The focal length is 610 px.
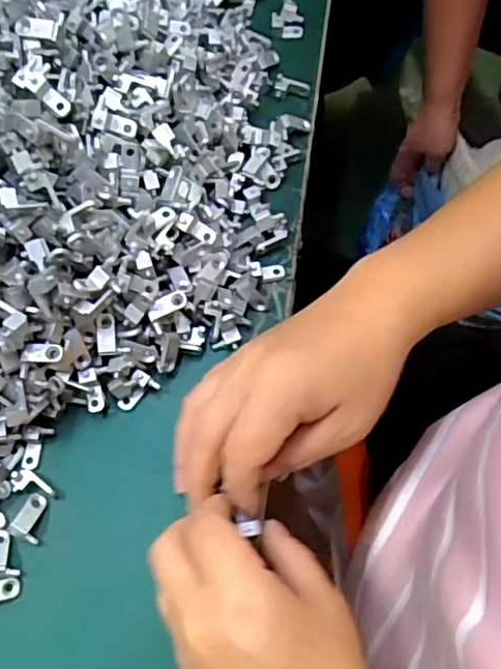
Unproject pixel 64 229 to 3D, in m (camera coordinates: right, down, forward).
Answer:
(-0.095, -0.052, 0.302)

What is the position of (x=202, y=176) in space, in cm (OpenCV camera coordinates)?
(-3.1, -9.4, 37.3)

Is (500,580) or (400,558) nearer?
(500,580)

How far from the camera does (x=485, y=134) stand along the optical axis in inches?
52.39

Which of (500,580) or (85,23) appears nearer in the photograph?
(500,580)

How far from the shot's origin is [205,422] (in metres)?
0.298

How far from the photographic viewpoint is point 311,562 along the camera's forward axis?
27.6 centimetres

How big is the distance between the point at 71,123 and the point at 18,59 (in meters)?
0.039

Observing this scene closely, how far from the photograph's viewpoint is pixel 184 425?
1.021 ft

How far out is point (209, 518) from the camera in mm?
265

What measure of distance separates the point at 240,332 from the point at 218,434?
8.7 centimetres

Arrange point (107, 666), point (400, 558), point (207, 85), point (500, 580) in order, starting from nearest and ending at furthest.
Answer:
point (500, 580) → point (107, 666) → point (400, 558) → point (207, 85)

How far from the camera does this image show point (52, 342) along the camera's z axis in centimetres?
30.3

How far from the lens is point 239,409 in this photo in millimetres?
288

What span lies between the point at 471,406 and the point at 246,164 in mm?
201

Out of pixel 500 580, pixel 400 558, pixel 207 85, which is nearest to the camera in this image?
pixel 500 580

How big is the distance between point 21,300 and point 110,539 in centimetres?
13.2

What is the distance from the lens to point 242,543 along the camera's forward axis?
0.256 metres

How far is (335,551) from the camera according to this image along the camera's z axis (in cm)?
45.5

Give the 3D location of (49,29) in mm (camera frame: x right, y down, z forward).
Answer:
(-106, -157, 317)

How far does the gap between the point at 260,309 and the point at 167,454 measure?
0.104 m

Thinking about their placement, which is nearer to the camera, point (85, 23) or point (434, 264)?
point (434, 264)

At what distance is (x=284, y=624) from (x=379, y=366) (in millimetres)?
128
